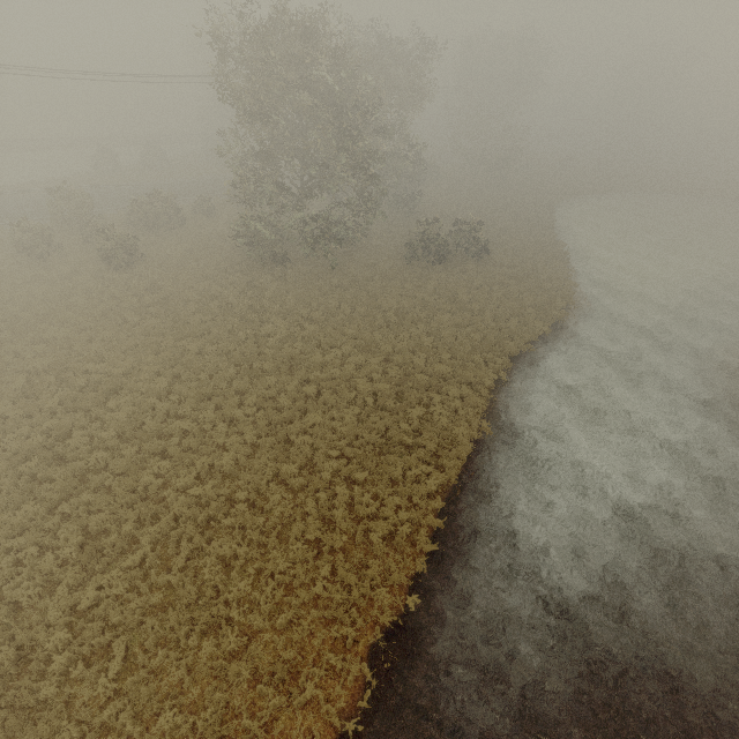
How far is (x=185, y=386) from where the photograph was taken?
17.6m

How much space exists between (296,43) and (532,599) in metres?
27.7

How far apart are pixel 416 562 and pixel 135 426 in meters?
12.6

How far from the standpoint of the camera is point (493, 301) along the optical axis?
25.7m

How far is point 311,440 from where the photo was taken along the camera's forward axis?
49.2 ft

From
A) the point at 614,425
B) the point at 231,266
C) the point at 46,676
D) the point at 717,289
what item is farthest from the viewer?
the point at 717,289

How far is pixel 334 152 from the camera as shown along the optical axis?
2433cm

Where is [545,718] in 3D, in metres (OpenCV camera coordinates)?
(4.44, 8.80, 9.31)

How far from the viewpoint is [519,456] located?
51.9 ft

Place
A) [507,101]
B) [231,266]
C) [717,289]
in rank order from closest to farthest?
[231,266], [717,289], [507,101]

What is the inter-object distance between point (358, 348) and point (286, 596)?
12.5 m

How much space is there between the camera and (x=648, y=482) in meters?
15.2

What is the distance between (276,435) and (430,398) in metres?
7.48

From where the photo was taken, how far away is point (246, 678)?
9484 millimetres

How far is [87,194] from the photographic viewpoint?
30156 millimetres

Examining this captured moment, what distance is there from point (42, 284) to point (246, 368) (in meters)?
17.2

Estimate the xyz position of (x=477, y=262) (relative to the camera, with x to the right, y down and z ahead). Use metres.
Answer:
(9.20, -9.10, 31.48)

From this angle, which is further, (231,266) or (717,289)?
(717,289)

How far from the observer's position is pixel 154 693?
910 cm

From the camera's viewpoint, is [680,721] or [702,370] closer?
[680,721]

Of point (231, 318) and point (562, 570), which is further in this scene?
point (231, 318)
